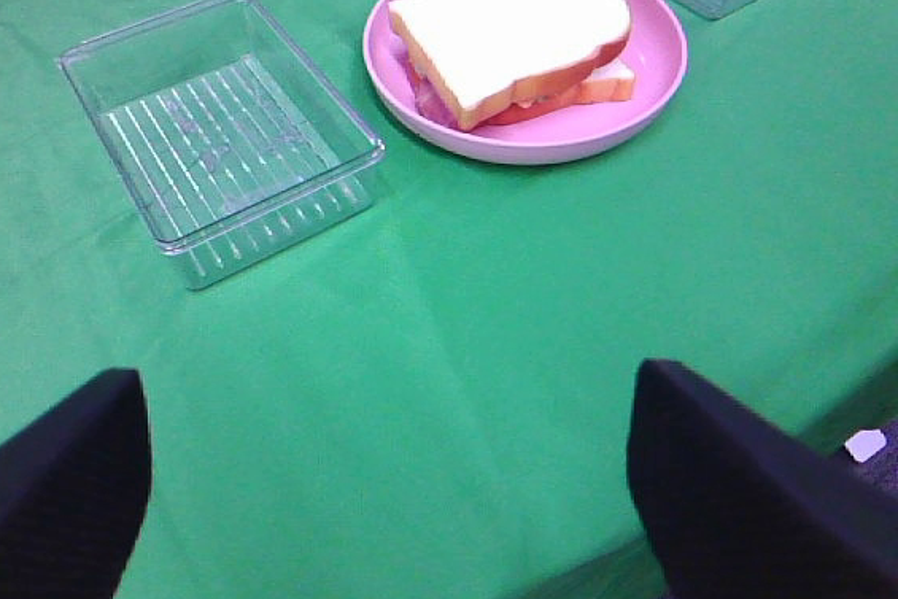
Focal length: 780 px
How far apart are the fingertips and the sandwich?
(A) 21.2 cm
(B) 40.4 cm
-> (B)
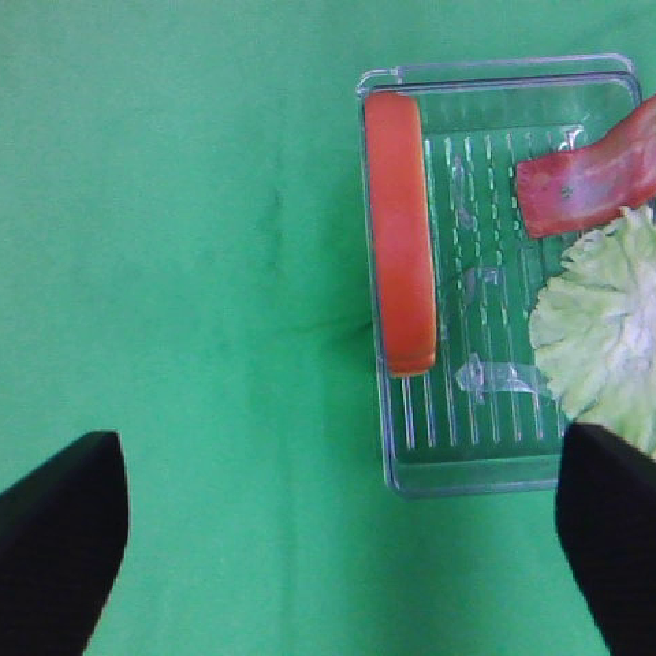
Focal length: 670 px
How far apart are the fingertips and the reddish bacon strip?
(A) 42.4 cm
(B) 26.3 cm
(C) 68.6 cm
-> (B)
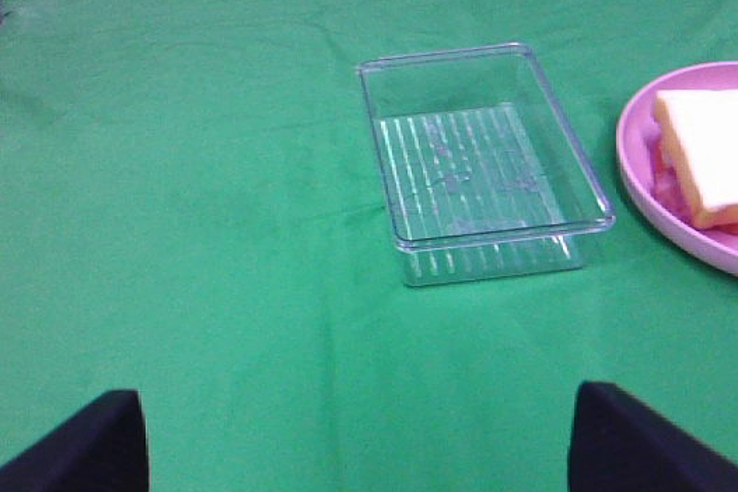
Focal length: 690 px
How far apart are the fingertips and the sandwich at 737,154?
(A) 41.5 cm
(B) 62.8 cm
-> (A)
